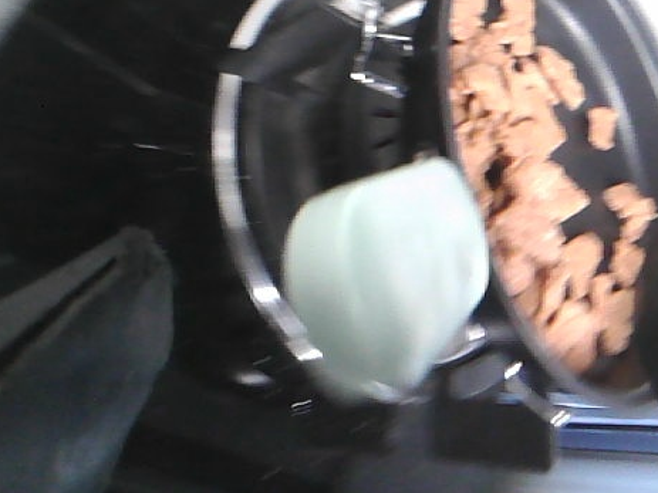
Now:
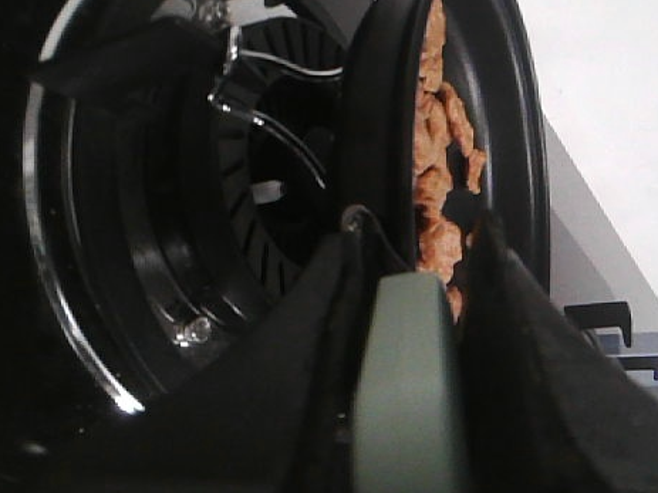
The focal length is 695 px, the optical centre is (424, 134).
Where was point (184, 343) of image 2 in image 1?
hidden
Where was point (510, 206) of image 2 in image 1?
out of view
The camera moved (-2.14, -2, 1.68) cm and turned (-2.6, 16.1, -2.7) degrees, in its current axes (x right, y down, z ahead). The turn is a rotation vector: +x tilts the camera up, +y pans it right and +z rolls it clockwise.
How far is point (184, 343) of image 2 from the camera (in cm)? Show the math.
Same point in image 1: hidden, so can't triangulate
Depth: about 20.2 cm
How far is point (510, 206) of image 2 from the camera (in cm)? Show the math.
Same point in image 1: out of view, so can't triangulate
Depth: about 30.2 cm
